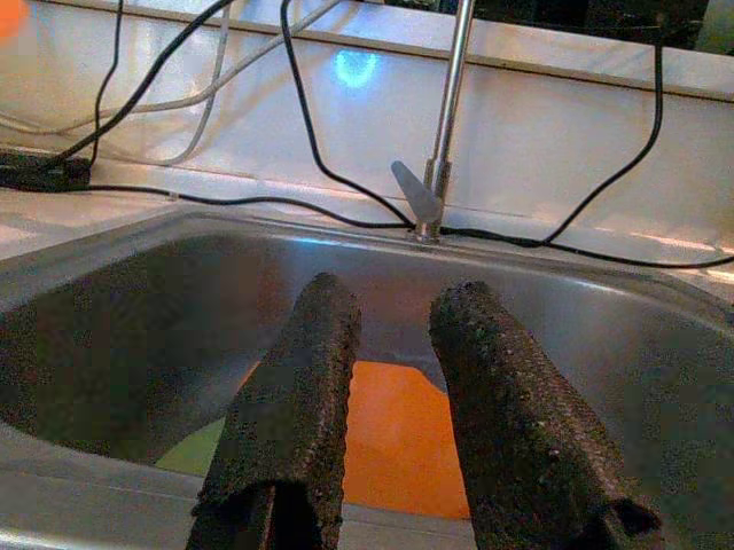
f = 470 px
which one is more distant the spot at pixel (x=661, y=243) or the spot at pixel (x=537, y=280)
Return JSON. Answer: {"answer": "spot at pixel (x=661, y=243)"}
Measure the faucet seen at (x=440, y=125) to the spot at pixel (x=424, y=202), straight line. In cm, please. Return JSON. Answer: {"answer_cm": 8.4}
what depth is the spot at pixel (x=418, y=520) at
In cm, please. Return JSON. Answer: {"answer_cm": 10.9}
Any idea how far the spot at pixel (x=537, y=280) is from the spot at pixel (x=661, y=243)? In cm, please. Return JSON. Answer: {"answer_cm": 20.1}
